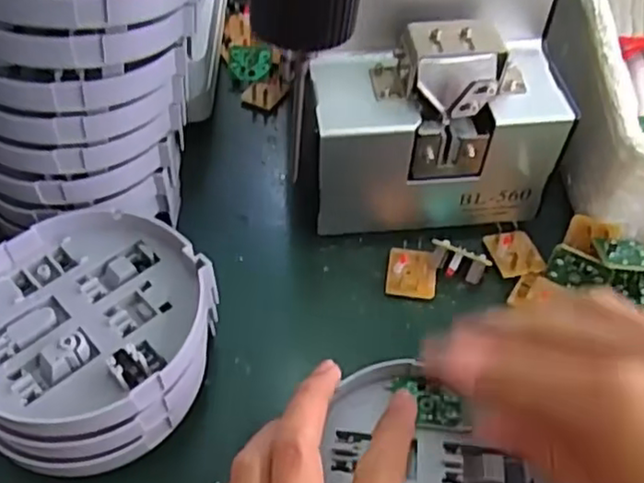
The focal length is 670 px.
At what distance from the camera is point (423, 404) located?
29.4cm

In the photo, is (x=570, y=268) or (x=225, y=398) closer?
(x=225, y=398)

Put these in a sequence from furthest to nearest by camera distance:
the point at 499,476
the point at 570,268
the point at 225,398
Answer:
the point at 570,268 > the point at 225,398 > the point at 499,476

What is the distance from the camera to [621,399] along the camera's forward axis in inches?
8.26

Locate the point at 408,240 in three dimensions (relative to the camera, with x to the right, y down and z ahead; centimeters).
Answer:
(4.8, -0.1, 37.7)

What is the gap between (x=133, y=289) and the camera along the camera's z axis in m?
0.293

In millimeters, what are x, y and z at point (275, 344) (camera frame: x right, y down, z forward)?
(-23, 51, 332)

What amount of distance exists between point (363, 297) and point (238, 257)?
0.072 m

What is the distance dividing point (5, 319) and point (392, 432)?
0.169m

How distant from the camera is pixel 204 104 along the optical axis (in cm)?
41.5

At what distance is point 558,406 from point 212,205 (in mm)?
234

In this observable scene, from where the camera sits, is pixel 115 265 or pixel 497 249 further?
pixel 497 249

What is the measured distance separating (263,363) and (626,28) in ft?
0.978

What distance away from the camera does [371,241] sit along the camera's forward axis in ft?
1.216

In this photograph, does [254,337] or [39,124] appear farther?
[254,337]

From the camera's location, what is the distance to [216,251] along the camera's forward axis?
366 mm

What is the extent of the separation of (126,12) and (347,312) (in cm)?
17.7

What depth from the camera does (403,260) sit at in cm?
35.5

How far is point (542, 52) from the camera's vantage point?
34.7cm

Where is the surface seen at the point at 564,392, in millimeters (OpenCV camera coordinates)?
(79, 49, 223)

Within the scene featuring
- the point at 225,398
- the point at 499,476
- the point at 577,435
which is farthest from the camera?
the point at 225,398

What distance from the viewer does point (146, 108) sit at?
0.321 m

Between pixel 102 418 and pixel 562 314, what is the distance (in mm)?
176
